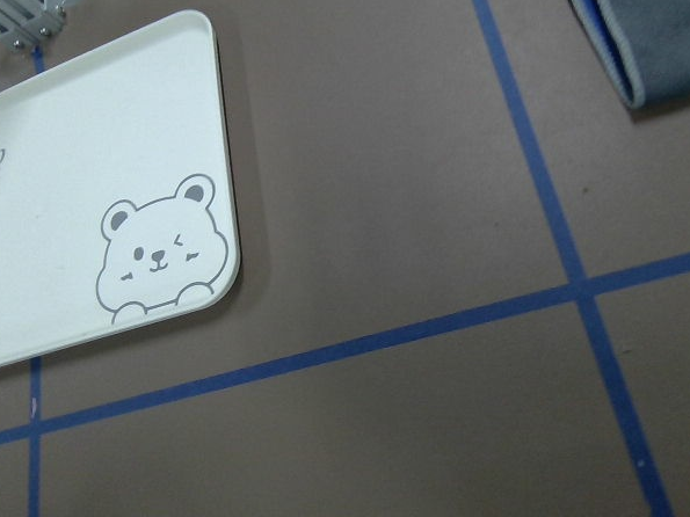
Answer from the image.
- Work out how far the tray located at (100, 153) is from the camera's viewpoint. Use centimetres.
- It's about 45.6 centimetres away.
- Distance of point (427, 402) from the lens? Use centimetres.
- Around 30.8 centimetres.
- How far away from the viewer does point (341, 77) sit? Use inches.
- Roughly 15.6 inches.
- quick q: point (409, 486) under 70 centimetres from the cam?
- Yep.
